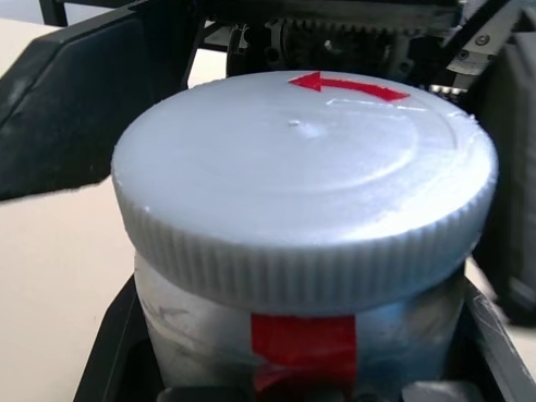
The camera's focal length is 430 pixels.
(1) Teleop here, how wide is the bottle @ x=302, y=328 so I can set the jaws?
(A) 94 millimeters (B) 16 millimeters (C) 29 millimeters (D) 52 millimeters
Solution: D
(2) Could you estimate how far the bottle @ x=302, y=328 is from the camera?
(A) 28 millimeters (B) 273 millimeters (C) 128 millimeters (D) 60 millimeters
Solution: D
